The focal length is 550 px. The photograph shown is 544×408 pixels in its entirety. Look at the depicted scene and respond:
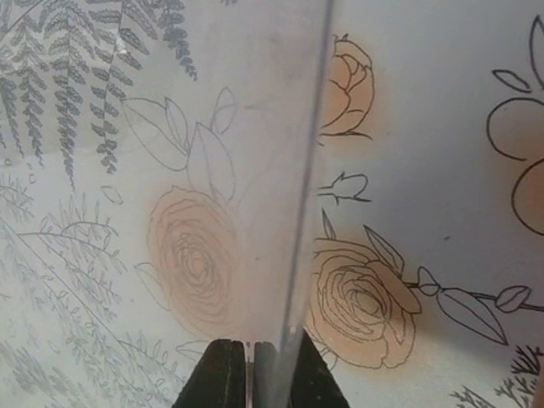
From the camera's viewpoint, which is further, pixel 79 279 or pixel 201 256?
pixel 79 279

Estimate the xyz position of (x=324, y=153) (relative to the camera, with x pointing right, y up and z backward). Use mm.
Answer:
(9, 9, -97)

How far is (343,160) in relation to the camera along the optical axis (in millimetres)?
95

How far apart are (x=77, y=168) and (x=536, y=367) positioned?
0.401 ft

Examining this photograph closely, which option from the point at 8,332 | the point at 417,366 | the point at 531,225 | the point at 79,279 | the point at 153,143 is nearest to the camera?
the point at 531,225

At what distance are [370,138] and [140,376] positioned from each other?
0.112 m

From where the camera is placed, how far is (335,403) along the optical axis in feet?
0.216

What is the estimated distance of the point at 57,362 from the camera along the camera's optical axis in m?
0.205

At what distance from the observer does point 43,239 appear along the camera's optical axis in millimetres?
181

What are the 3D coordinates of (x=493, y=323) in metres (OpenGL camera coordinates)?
(0.034, -0.018, -0.087)

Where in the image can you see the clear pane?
(117, 117)

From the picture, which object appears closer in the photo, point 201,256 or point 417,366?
point 417,366

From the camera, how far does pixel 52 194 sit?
16.7cm

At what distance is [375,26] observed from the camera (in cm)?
8.4

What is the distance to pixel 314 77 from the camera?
0.093 meters

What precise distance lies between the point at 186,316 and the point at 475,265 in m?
0.078

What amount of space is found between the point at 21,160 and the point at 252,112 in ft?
0.348

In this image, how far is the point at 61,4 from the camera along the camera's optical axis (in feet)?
0.440
